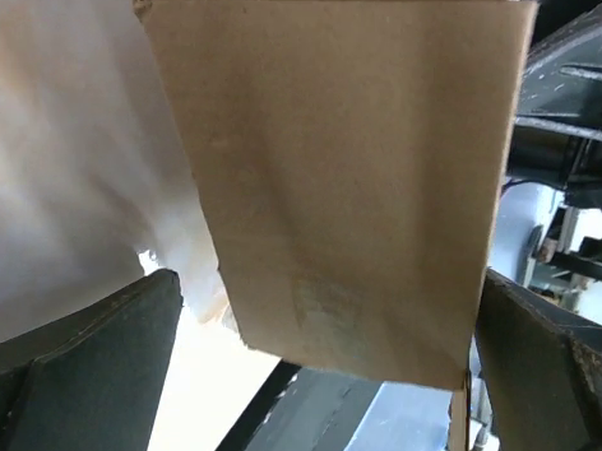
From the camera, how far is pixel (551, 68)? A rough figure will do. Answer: 18cm
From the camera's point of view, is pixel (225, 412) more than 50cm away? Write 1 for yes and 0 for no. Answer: 0
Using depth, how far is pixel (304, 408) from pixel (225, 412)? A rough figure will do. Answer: 7cm
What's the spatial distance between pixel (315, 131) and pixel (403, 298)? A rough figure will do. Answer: 5cm
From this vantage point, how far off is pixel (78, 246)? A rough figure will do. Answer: 13cm
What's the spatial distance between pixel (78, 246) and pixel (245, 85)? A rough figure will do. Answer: 7cm
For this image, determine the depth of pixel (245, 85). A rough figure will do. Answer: 9cm
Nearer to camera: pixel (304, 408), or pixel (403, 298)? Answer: Pixel (403, 298)
